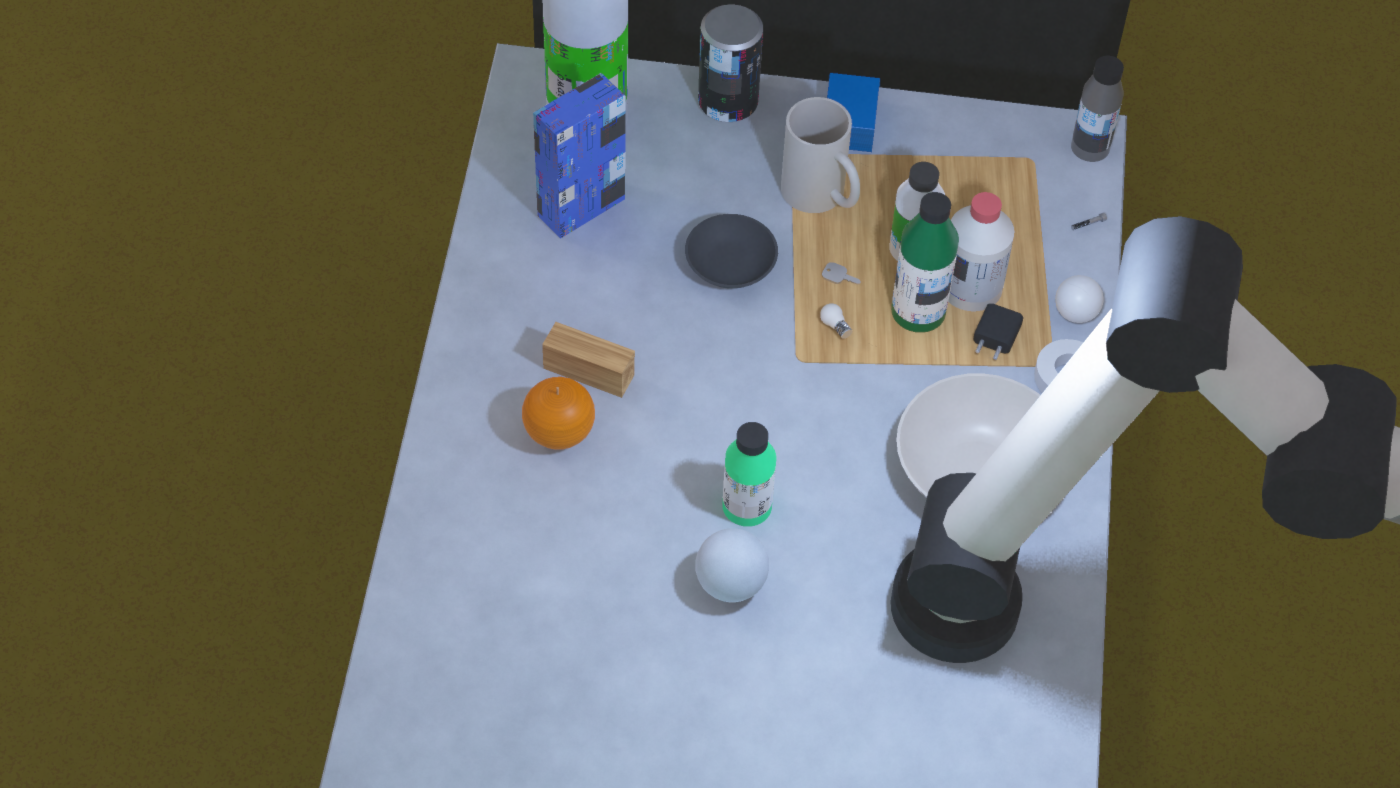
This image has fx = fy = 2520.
Q: Compute the depth of the block at (857, 106) in camera coordinates. Measure in cm. Round it. Write numbers in words.
A: two hundred seventy centimetres
Q: Estimate the distance between the camera and the spot at (925, 510). Measure in cm. Round it. Write numbers in words.
A: two hundred thirty-one centimetres
Q: How far is the spot at (925, 510) away from the bottle at (1098, 110)? Measure in cm. Round it. Write numbers in words.
A: fifty-seven centimetres
